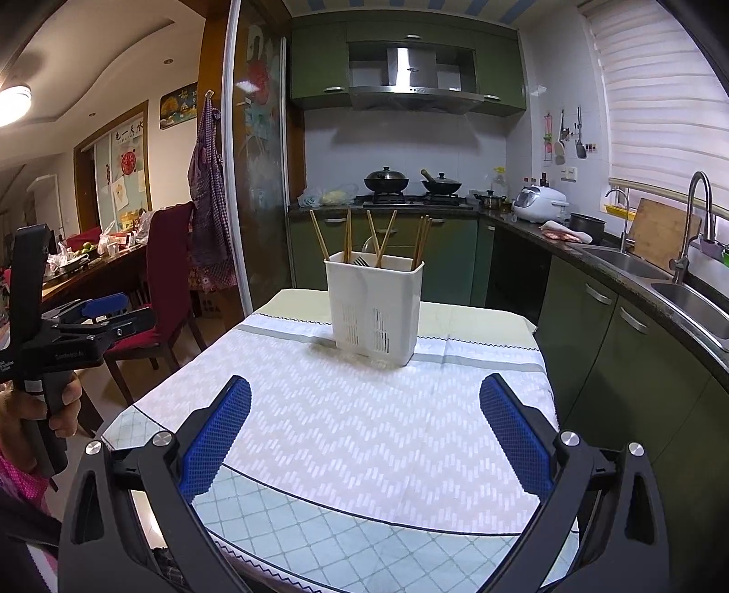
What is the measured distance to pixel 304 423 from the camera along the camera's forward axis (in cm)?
32.6

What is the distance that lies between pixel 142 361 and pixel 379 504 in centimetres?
210.7

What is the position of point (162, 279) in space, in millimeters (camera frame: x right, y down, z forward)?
(-870, -79, 994)

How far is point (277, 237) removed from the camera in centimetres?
167.6

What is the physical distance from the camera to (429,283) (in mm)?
1939

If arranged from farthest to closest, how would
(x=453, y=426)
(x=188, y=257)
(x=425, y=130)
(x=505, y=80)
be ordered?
(x=425, y=130) > (x=505, y=80) > (x=188, y=257) > (x=453, y=426)

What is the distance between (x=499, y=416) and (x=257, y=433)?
0.310m

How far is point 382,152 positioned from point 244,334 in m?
2.012

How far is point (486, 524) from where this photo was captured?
184 mm

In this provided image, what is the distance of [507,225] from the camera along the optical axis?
4.242ft

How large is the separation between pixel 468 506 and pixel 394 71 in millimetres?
2274

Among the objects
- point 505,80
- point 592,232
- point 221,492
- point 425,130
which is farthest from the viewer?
point 425,130

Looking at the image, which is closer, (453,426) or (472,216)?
(453,426)

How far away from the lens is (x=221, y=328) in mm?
1959

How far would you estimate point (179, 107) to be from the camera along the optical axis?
6.120 ft

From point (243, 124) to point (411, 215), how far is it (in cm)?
113.8

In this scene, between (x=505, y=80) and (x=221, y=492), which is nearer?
(x=221, y=492)

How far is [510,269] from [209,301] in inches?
83.46

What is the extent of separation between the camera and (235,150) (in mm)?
1058

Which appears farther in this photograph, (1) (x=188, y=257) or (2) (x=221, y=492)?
(1) (x=188, y=257)

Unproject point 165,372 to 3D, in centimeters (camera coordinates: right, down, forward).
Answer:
(-130.3, 48.8, 146.8)

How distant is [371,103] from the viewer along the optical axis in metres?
1.768

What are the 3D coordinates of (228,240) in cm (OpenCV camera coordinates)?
(-65.0, -27.1, 123.3)
